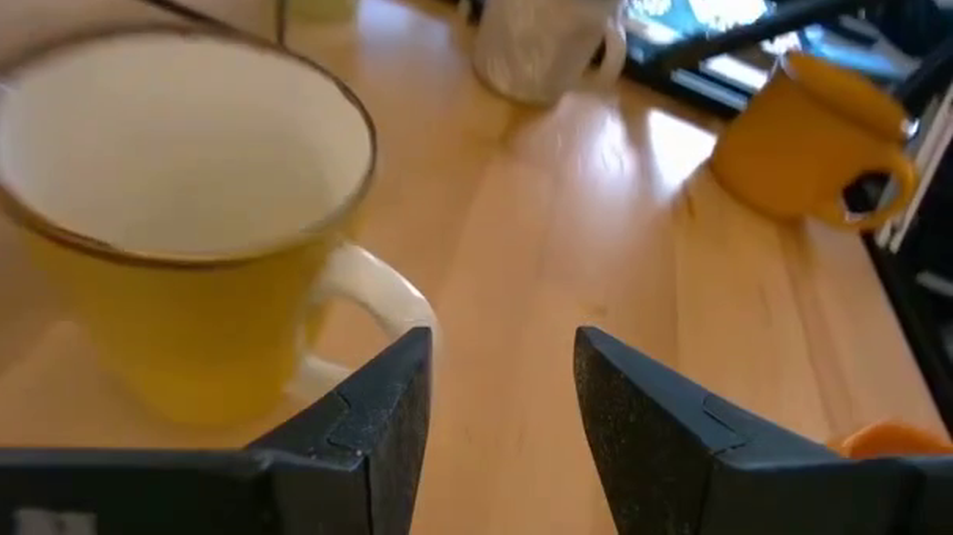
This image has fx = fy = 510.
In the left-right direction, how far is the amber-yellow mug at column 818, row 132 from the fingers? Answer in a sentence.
Relative to the jaws, the side-to-side position of the amber-yellow mug at column 818, row 132 is 255 mm right.
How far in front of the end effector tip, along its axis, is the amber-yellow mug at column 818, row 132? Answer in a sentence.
The gripper's remaining advance to be level with the amber-yellow mug at column 818, row 132 is 281 mm.
